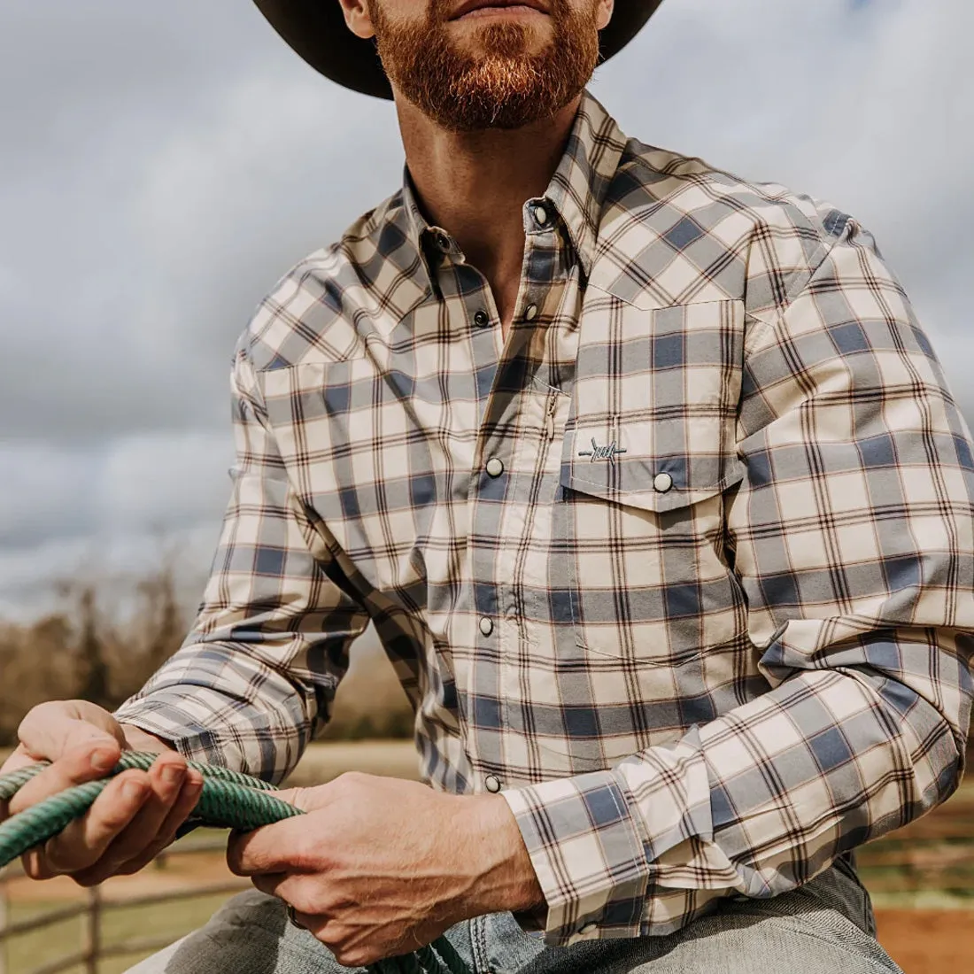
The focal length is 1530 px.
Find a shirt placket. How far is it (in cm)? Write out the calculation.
Pixel: (494, 492)
Edge pixels: (484, 789), (528, 204)
Span in pixels = √((528 - 484)² + (789 - 204)²) = 587 px
Physical span ≈ 36.0 cm
Distance from the camera = focal length · physical span / span in pixels = 1530 · 36.0 / 587 = 93.8 cm
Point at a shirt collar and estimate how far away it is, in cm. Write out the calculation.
Pixel: (560, 192)
Edge pixels: (416, 246), (624, 147)
Span in pixels = √((624 - 416)² + (246 - 147)²) = 230 px
Physical span ≈ 14.8 cm
Distance from the camera = focal length · physical span / span in pixels = 1530 · 14.8 / 230 = 98.5 cm
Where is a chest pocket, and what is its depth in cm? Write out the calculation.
Pixel: (652, 479)
Edge pixels: (640, 663), (660, 310)
Span in pixels = √((660 - 640)² + (663 - 310)²) = 354 px
Physical span ≈ 20.8 cm
Distance from the camera = focal length · physical span / span in pixels = 1530 · 20.8 / 354 = 89.9 cm
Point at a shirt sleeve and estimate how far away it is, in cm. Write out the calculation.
Pixel: (255, 620)
Edge pixels: (235, 768), (243, 347)
Span in pixels = √((243 - 235)² + (768 - 347)²) = 421 px
Physical span ≈ 28.3 cm
Distance from the camera = focal length · physical span / span in pixels = 1530 · 28.3 / 421 = 102.8 cm
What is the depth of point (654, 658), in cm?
89.6
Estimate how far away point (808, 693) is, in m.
0.818
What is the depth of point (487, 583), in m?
0.927
